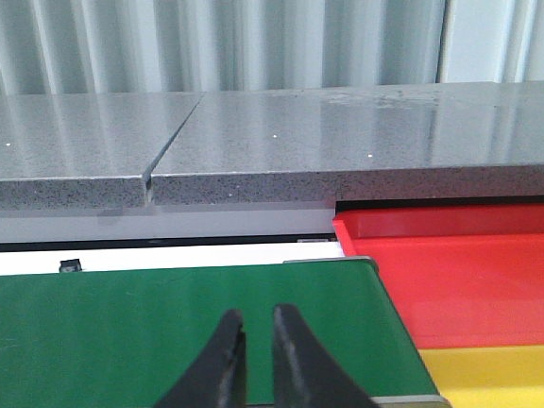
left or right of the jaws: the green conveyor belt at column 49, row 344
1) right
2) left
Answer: 2
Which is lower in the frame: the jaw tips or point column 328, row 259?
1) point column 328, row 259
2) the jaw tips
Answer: 2
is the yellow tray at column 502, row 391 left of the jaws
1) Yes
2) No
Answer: 2
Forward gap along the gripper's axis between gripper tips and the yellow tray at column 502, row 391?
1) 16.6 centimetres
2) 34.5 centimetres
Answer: 1
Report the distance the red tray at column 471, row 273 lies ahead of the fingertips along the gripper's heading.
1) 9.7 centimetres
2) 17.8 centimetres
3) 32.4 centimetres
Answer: 3
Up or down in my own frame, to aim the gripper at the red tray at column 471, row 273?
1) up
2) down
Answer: 2
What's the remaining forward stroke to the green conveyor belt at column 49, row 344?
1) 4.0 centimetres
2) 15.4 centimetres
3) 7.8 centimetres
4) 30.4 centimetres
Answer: 2
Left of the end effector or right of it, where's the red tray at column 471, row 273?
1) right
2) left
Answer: 1
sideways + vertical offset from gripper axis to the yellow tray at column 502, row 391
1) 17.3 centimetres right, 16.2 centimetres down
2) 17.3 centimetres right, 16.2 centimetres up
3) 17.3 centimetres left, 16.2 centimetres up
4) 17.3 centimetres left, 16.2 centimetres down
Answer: 1
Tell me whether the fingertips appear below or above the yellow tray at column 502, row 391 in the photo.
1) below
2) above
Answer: 2
